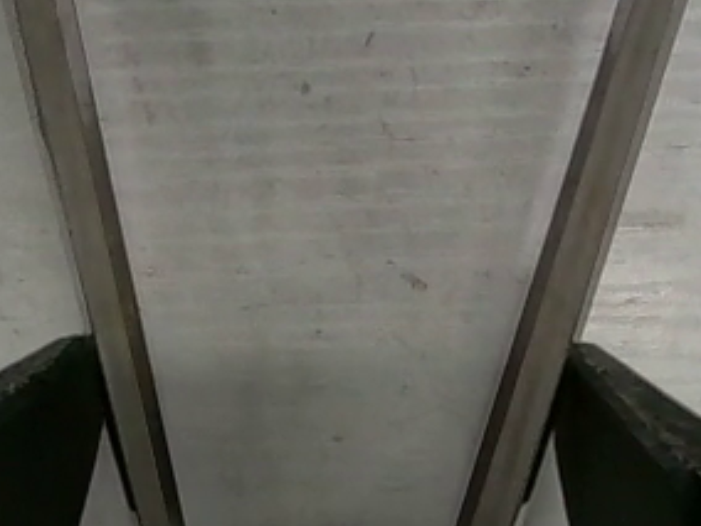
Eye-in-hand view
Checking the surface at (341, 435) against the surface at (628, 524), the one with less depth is the surface at (628, 524).
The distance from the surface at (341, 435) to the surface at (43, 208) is 5.9 centimeters.
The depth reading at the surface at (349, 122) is 14.6 centimeters.
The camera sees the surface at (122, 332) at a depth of 15.2 centimeters.
